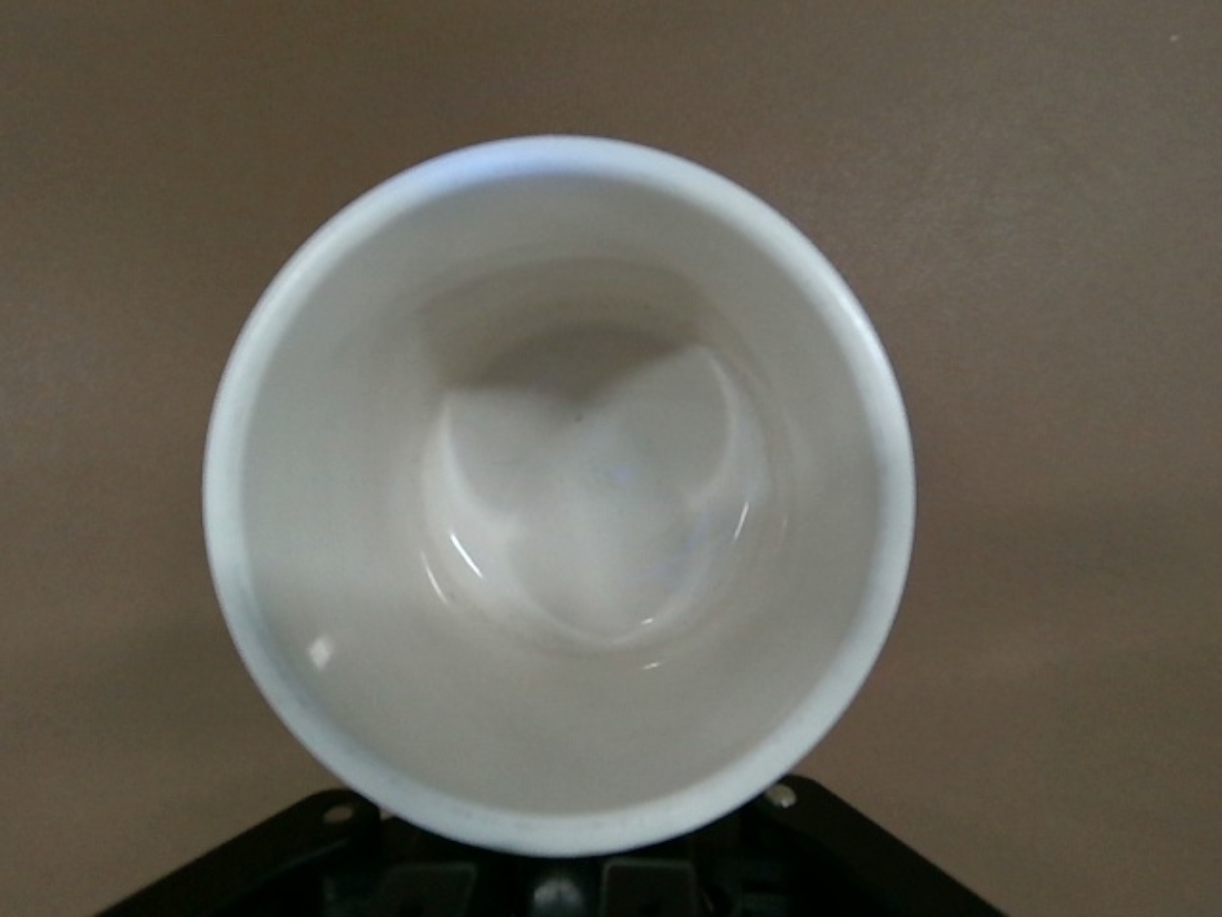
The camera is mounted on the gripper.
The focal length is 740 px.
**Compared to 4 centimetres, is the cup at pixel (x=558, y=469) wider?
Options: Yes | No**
Yes

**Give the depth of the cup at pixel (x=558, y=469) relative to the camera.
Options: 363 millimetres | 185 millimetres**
185 millimetres

